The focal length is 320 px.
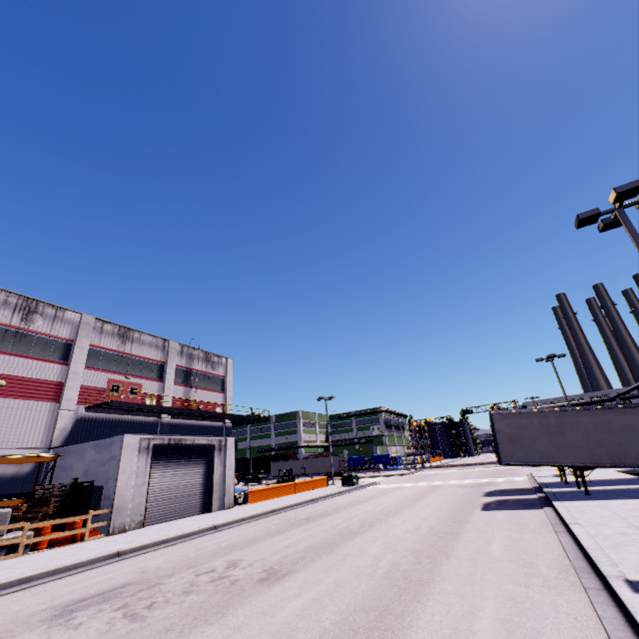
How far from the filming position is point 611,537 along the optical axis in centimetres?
847

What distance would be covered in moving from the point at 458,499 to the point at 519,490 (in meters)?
4.69

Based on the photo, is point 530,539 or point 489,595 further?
point 530,539

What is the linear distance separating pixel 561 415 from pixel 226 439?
2163 centimetres

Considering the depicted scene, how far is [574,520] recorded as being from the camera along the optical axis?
10.5 m

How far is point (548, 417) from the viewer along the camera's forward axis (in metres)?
16.7

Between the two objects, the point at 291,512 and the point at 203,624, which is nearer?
the point at 203,624

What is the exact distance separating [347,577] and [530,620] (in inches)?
167

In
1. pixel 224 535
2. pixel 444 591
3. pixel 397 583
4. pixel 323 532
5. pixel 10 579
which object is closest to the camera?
pixel 444 591

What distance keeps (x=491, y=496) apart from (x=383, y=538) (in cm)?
1122

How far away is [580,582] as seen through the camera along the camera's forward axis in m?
6.65

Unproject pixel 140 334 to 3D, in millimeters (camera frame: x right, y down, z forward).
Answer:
(-16565, 1430, 29531)

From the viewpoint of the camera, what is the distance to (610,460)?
15.1m

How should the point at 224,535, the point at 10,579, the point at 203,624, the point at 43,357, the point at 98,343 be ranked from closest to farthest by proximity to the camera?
the point at 203,624 → the point at 10,579 → the point at 224,535 → the point at 43,357 → the point at 98,343

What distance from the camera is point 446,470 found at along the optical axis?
1906 inches

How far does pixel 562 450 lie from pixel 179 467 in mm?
22199

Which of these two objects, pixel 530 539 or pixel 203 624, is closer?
pixel 203 624

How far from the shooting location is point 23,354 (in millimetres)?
21625

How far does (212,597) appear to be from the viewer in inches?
304

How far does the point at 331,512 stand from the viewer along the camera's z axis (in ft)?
61.9

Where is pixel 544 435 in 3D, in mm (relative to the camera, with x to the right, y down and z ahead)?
(11649, 6018, 16531)

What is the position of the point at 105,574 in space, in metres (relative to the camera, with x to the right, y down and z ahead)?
(-7.04, 8.38, 10.50)

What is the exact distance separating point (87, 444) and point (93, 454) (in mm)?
1085
